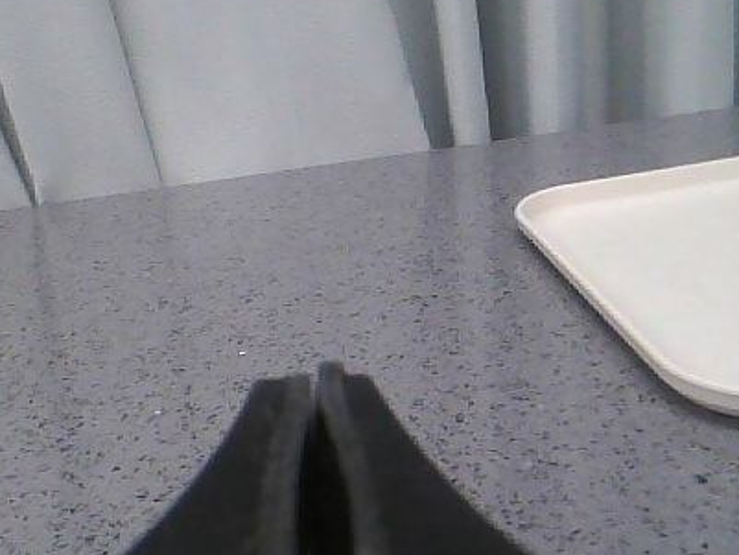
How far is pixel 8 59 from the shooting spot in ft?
1.856

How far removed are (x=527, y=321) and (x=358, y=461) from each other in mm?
280

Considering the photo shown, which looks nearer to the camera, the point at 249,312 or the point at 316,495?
the point at 316,495

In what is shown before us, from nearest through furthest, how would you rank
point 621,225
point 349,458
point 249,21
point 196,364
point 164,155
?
point 349,458 → point 196,364 → point 621,225 → point 249,21 → point 164,155

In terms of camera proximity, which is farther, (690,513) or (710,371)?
(710,371)

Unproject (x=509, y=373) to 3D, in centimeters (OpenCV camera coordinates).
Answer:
(5.0, 3.4, 32.9)

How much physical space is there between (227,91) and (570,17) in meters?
0.235

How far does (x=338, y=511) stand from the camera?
0.310 feet

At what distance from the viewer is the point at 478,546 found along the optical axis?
7.8 cm

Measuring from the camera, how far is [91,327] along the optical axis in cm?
41.1

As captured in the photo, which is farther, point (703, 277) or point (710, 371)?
point (703, 277)

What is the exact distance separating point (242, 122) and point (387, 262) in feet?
0.700

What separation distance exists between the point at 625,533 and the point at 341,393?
6.36 inches

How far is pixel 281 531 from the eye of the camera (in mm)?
82

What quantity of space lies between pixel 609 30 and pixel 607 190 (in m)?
0.203

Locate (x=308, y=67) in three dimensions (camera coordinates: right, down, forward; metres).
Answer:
(-0.040, -0.139, 0.592)

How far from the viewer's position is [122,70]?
0.579m

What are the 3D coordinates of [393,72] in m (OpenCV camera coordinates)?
(0.016, -0.136, 0.598)

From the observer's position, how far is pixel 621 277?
0.391m

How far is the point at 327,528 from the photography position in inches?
3.96

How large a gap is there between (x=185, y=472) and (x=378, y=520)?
224 mm

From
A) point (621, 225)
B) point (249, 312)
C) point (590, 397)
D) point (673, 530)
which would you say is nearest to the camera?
point (673, 530)

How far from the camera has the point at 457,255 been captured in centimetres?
44.1
